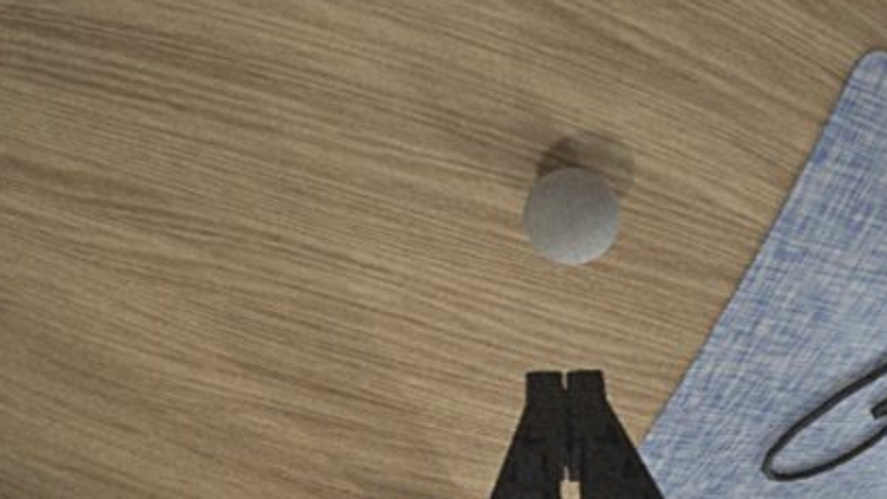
With respect to the fingers, the ball is located on the right.
Only counting the approach direction, the ball is forward of the fingertip plane by 10.0cm.
Only counting the approach direction, the surface at (x=145, y=321) is forward of the fingertip plane by 14.4cm.
The fingertips would come level with the surface at (x=482, y=385) after a forward move of 13.9cm.
The surface at (x=474, y=219) is located 14.6cm from the end effector's fingertips.
The surface at (x=482, y=385) is positioned to the gripper's left.
Compared with the fingertips, the surface at (x=145, y=321) sits off to the side by 23.6cm left.
